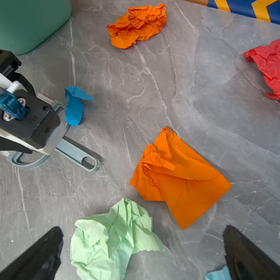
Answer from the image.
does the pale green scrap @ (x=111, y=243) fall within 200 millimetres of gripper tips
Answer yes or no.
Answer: Yes
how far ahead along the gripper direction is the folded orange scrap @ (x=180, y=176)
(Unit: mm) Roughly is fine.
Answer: ~97 millimetres
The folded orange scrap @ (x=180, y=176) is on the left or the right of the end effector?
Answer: Right
